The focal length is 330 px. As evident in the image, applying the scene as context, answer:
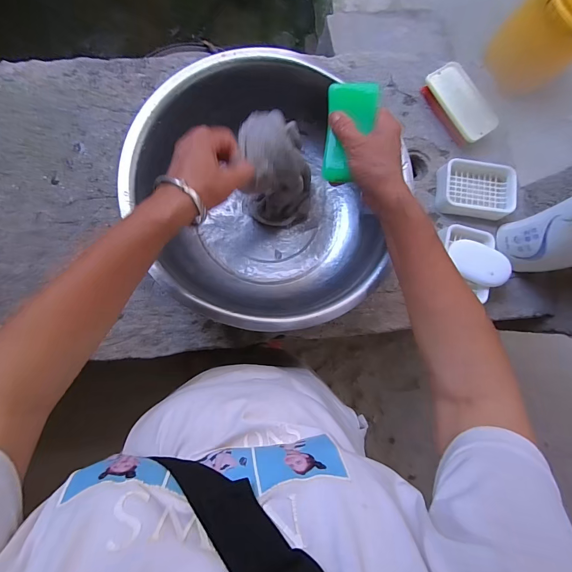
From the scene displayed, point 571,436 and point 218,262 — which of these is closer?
point 218,262

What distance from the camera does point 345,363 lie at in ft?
4.019

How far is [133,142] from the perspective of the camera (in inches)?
16.01

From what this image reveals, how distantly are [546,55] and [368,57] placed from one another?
933 mm

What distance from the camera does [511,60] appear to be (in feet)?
3.824

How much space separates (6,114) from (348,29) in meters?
0.628

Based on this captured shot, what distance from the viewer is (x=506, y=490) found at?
0.729 feet

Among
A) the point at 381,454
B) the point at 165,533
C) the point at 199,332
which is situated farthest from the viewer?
the point at 381,454

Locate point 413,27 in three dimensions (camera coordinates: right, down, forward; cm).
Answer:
(26.1, -53.2, 68.1)

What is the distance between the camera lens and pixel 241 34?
1492 millimetres

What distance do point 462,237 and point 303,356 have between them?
781 millimetres

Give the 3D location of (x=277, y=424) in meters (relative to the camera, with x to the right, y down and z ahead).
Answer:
(-0.007, 0.113, 0.272)

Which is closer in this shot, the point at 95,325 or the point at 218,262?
the point at 95,325

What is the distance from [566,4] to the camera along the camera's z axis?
987mm

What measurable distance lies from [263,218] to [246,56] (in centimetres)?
20.9

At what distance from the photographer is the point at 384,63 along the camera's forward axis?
56.6 cm

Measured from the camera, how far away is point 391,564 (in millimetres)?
176

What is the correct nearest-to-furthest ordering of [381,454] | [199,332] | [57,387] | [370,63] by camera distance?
[57,387] → [199,332] → [370,63] → [381,454]

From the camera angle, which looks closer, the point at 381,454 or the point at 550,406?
the point at 381,454

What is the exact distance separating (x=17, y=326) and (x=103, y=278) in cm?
6.8

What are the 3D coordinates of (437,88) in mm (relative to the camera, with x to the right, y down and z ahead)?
(249, -324, 544)

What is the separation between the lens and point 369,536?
186 mm

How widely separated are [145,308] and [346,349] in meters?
0.878
